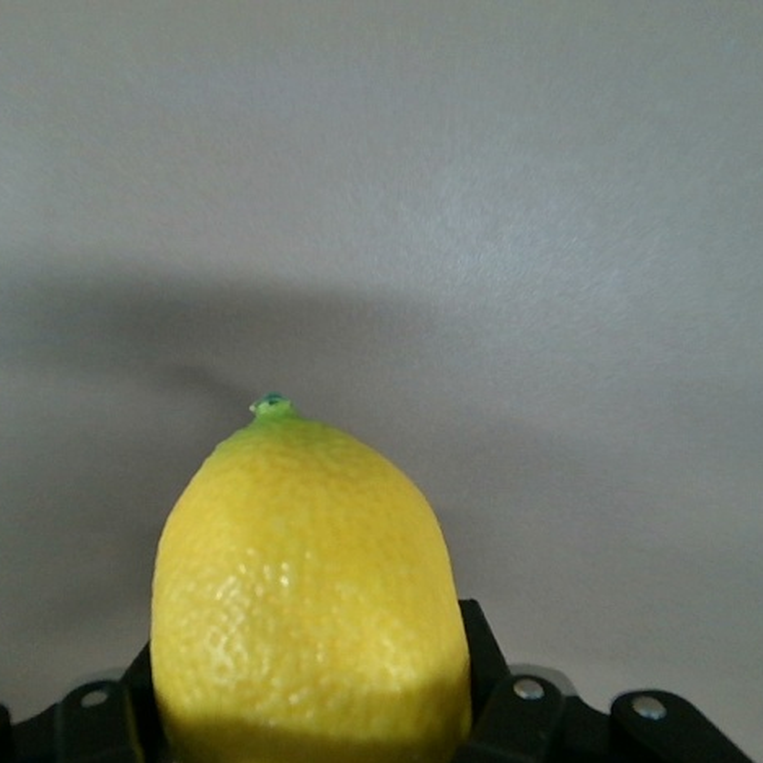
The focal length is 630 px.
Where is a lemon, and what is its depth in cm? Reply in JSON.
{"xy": [310, 651], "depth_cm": 10.2}
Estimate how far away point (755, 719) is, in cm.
23.8
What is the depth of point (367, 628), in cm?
10.5
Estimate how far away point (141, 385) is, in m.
0.214
